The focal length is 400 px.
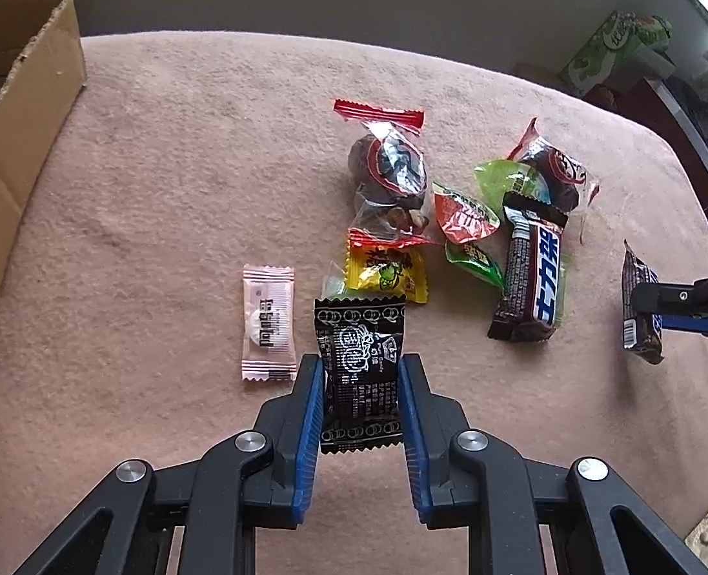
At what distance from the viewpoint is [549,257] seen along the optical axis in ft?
0.633

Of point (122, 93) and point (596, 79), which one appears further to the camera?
point (596, 79)

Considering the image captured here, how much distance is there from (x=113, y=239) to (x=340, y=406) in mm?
123

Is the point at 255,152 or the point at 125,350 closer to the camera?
the point at 125,350

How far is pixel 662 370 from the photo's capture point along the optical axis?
0.223 m

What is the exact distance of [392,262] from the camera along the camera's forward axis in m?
0.176

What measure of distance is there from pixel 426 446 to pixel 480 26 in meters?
0.839

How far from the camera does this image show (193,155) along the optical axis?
17.8 centimetres

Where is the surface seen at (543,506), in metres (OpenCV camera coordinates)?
(0.038, 0.045, 0.064)

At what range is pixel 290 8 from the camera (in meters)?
0.569

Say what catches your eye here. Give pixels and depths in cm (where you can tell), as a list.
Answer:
- black candy packet (359, 374): 11.8 cm
- pink sachet (269, 326): 15.8 cm
- green carton (614, 45): 61.4 cm
- cardboard box (1, 197)
- bar (641, 310): 18.6 cm
- yellow candy (388, 274): 17.2 cm

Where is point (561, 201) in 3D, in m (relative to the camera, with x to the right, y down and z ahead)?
(0.128, -0.052, 0.218)

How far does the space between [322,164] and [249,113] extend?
51 mm

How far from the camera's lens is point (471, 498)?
6.7cm

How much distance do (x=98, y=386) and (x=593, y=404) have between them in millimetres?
253

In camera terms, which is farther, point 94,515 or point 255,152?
point 255,152

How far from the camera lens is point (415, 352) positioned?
0.178m

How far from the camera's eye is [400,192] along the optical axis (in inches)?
6.70
